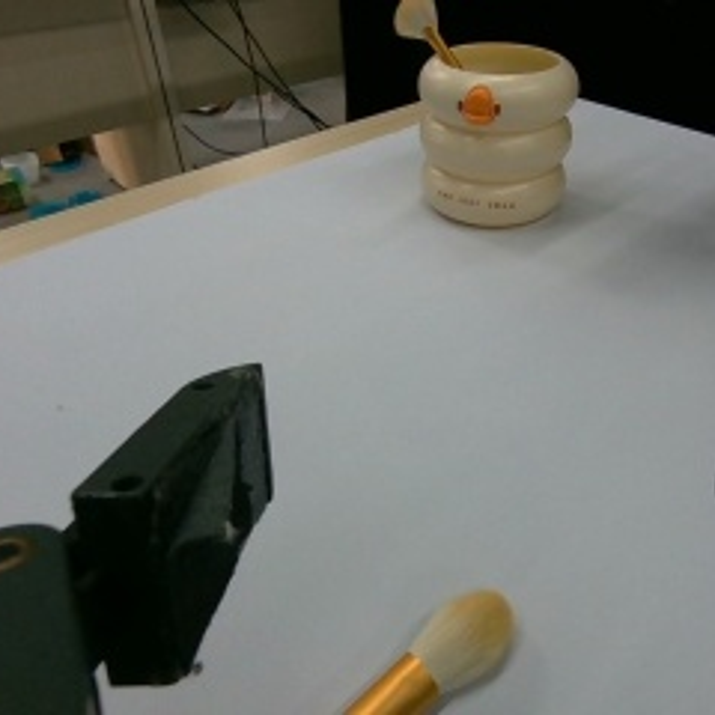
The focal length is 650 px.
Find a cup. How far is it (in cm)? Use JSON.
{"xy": [493, 129], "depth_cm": 39.6}
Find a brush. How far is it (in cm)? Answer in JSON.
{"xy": [460, 647], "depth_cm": 20.2}
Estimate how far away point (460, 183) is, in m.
0.429
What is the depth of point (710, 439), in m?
0.291
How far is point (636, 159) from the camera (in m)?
0.539
